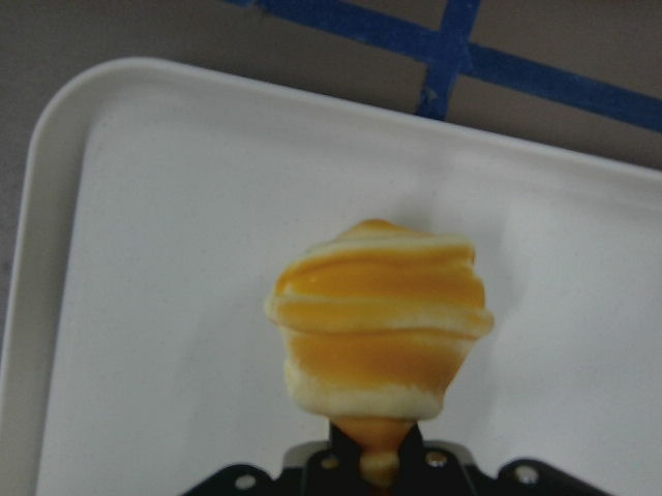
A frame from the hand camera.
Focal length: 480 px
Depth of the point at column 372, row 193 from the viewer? 6.0 in
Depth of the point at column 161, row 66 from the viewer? 5.5 in
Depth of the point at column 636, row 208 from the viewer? 6.1 in
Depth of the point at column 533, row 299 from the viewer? 6.3 in
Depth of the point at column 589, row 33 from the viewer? 5.9 in
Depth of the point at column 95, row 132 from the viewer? 5.8 in
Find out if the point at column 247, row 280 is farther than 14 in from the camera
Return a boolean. False
